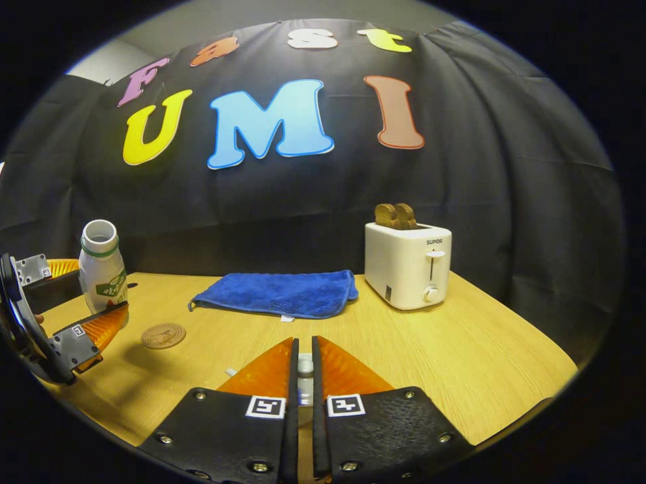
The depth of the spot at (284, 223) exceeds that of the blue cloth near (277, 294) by 158 mm.
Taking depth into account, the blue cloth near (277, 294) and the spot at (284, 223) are 244 mm apart.
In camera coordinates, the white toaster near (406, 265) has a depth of 367 mm.
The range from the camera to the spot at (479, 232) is 545 mm.
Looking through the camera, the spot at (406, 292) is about 373 mm away.
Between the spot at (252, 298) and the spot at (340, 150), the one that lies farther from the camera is the spot at (340, 150).
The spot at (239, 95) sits 500 mm from the camera.
